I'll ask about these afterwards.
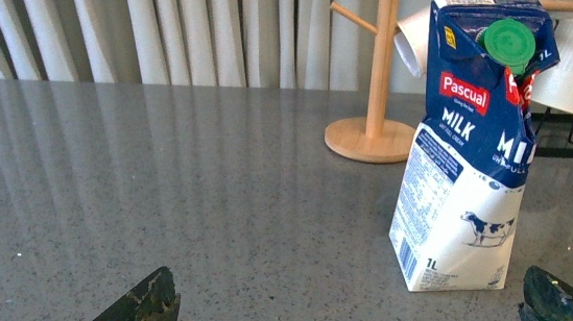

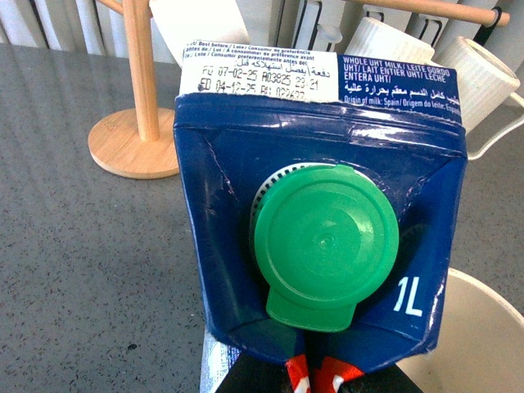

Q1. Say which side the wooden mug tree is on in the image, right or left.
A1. left

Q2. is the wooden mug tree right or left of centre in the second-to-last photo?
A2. right

